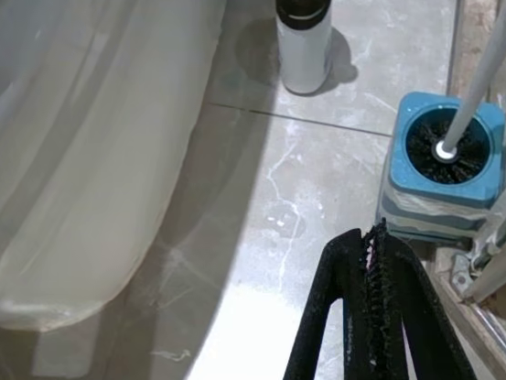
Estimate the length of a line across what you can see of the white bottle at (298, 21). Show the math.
Physical span ≈ 5.4 cm
Edges: (277, 21), (330, 21)
Span in the image = 330 - 277 = 53 px
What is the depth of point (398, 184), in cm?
52.0
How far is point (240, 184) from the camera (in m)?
0.699
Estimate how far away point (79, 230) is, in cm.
53.2
